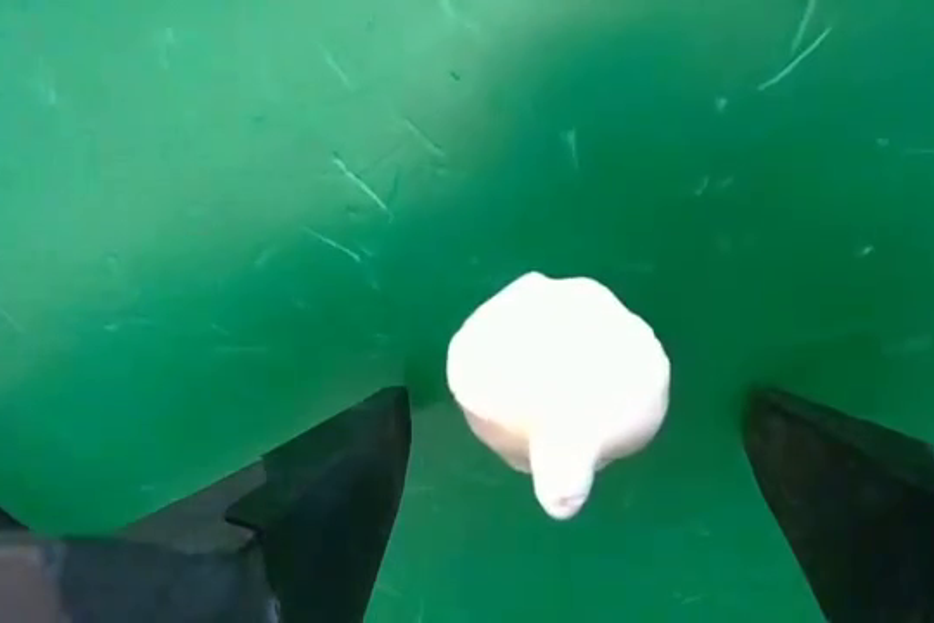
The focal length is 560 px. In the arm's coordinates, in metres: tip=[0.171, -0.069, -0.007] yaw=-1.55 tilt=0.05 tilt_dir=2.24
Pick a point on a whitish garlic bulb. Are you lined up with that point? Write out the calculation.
Whitish garlic bulb: pixel (559, 385)
Spot straight below the gripper: (570, 402)
Gap right in the image ≈ -0.004 m
Gap up in the image ≈ 0.017 m
Image right, in the arm's axes = (cos(yaw), sin(yaw)) = (cos(-1.55), sin(-1.55)) = (0.021, -1.000)
Image up, in the arm's axes = (-sin(yaw), cos(yaw)) = (1.000, 0.021)
Move = gap right * image right + gap up * image up = -0.004 * (0.021, -1.000) + 0.017 * (1.000, 0.021) = (0.017, 0.004) m
Goal = tip + move = (0.171, -0.069) + (0.017, 0.004) = (0.188, -0.065) m
Length of the move = sqrt(0.017^2 + 0.004^2) = 0.017 m
Lined up (within 0.02 m)? 0.017 < 0.02, so yes
